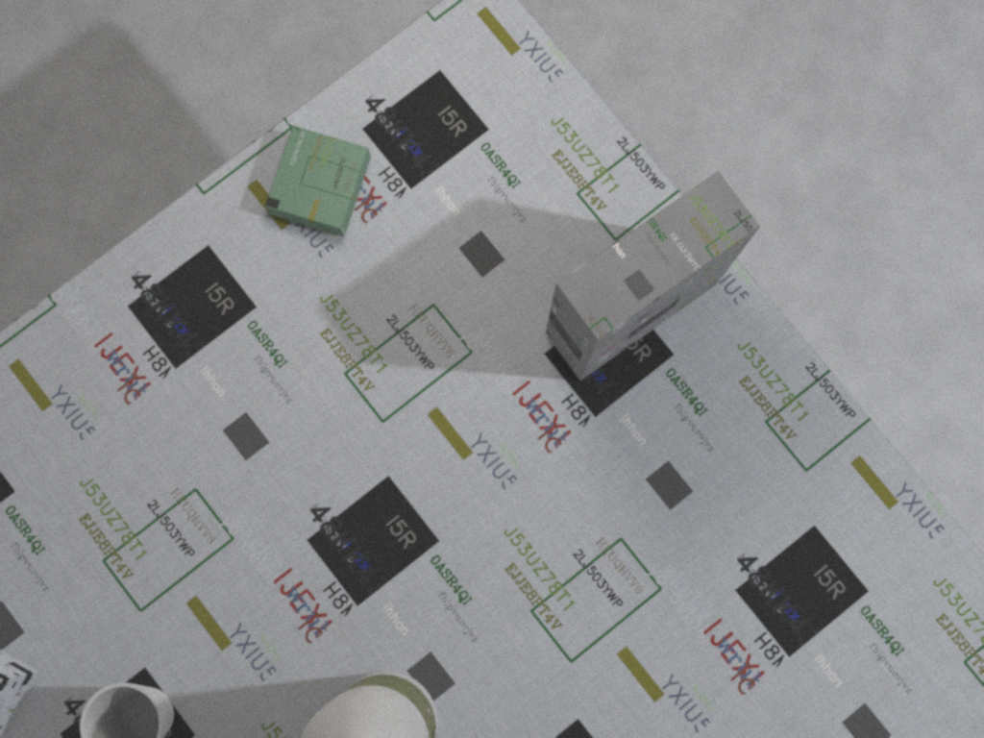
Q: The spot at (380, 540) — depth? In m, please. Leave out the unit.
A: 1.21
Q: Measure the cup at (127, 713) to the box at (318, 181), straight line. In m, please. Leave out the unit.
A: 0.49
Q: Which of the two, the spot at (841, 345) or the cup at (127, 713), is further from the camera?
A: spot at (841, 345)
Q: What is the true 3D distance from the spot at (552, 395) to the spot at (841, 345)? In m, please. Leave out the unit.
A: 0.77
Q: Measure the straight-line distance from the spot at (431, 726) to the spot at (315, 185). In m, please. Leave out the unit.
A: 0.48
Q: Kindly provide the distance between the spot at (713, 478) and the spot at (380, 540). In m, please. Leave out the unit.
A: 0.30
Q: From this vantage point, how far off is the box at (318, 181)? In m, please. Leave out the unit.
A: 1.22
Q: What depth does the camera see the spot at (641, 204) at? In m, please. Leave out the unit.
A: 1.25
